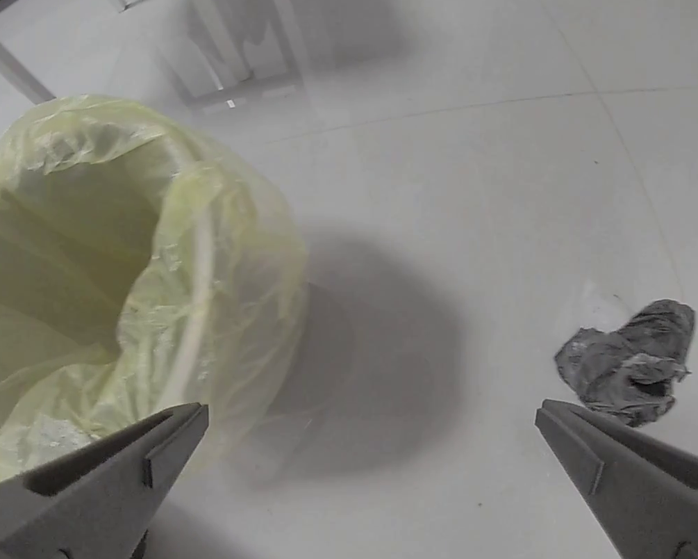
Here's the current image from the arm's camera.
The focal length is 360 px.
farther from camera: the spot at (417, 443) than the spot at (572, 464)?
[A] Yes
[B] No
[A] Yes
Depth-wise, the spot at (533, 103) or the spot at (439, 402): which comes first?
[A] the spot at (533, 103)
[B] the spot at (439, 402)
[B] the spot at (439, 402)
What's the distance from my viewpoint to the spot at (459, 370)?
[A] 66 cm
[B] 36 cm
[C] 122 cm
[B] 36 cm
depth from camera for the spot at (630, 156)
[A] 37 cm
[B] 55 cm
[A] 37 cm
